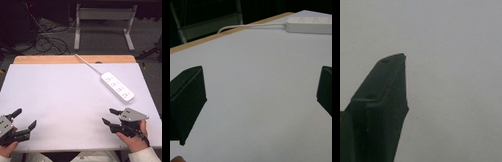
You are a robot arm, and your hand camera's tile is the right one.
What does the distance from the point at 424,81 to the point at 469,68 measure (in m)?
0.042

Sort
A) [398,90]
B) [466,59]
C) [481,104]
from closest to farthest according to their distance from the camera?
[398,90] < [481,104] < [466,59]

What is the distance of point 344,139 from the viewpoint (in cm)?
6.4

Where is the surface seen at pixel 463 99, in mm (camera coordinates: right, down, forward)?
(34, 15, 202)

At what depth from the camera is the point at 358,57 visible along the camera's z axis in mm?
228

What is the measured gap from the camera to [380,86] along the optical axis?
0.079 m

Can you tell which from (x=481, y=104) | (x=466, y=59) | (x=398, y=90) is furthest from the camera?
(x=466, y=59)

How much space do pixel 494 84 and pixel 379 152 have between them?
0.157 m

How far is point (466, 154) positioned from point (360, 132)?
11.8 cm

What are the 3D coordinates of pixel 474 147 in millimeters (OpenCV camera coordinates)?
(37, 45, 178)

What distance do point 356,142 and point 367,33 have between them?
19.4 centimetres

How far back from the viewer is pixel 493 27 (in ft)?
0.853

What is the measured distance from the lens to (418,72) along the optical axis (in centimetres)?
21.9

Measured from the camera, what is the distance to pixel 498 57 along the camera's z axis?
233 mm

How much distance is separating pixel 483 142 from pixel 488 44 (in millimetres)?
103

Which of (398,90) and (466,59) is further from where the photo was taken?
(466,59)

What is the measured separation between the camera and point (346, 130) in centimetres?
6.6

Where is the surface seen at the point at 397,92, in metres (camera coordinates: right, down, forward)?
(-0.008, 0.004, 0.086)

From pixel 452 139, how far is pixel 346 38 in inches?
5.37

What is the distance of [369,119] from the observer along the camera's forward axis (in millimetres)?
71

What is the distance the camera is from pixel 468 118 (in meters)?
0.192

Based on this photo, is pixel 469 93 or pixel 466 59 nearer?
pixel 469 93
